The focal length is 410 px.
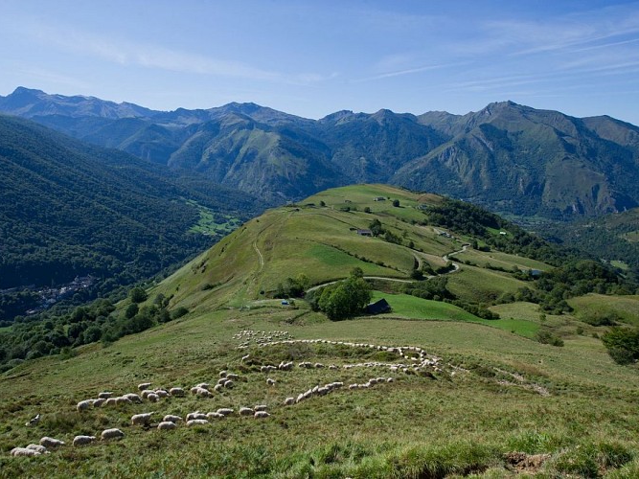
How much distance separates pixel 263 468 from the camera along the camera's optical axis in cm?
1334

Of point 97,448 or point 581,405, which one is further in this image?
point 581,405

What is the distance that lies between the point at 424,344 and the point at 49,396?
112ft

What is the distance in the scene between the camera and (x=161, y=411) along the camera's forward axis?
854 inches

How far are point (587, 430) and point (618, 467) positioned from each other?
725cm

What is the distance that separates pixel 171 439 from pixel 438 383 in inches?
745

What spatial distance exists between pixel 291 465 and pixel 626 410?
1965 centimetres

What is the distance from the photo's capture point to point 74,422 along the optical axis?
1899cm

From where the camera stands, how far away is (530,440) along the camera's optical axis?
12.4 meters

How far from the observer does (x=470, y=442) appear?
13002mm

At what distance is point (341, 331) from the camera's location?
5362 centimetres

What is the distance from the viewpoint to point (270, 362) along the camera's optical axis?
33115mm

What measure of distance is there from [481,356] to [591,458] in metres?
29.1

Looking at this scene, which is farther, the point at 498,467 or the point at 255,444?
the point at 255,444

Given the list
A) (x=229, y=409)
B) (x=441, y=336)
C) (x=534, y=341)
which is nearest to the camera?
(x=229, y=409)

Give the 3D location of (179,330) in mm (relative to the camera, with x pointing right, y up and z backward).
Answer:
(-21788, -14401, -62227)

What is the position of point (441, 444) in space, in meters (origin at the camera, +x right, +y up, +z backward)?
(3.82, -6.53, -12.97)

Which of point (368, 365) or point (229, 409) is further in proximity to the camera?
point (368, 365)

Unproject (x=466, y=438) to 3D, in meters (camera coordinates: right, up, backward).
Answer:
(5.25, -7.19, -14.79)

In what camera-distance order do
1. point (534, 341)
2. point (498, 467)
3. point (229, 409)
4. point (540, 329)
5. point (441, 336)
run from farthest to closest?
point (540, 329) > point (534, 341) > point (441, 336) > point (229, 409) > point (498, 467)

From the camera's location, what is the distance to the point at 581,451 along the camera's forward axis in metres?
11.0

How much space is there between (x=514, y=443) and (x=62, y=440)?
18.3 meters

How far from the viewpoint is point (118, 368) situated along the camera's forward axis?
133 feet
